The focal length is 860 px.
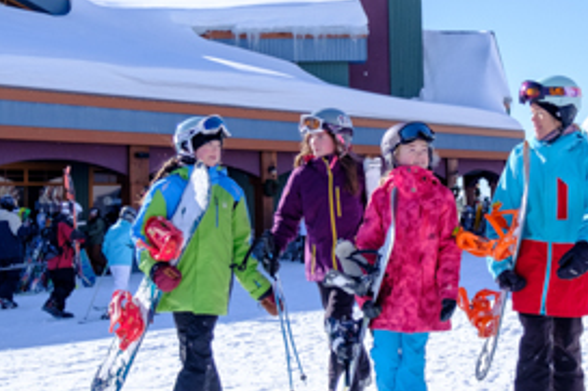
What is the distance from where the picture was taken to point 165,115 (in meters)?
17.5

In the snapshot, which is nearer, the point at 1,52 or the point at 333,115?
the point at 333,115

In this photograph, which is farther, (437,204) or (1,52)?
(1,52)

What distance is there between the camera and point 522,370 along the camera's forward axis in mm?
3912

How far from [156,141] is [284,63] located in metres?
8.23

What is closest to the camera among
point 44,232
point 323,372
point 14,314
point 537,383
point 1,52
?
point 537,383

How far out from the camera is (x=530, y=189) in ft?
13.1

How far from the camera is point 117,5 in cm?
2680

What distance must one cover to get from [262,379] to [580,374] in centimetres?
225

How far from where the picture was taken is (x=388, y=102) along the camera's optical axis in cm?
2262

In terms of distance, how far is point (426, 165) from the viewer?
406 cm

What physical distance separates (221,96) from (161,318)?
369 inches

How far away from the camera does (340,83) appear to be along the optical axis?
26690 millimetres

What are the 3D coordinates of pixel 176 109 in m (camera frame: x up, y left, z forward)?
(1.77, 2.40, 17.63)

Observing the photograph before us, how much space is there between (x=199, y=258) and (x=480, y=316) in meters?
1.42

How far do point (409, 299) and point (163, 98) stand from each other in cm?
1415

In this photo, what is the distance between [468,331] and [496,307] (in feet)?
10.5

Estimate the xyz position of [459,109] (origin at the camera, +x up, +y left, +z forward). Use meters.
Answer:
(2.52, -4.82, 24.93)

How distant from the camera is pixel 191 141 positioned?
4.49m

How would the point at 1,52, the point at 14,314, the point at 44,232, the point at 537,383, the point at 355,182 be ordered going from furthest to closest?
1. the point at 1,52
2. the point at 44,232
3. the point at 14,314
4. the point at 355,182
5. the point at 537,383

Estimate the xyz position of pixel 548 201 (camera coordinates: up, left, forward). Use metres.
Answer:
(-0.03, -1.17, 3.95)

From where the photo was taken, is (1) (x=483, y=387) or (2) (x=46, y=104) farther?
(2) (x=46, y=104)

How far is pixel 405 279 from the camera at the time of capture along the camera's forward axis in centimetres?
390
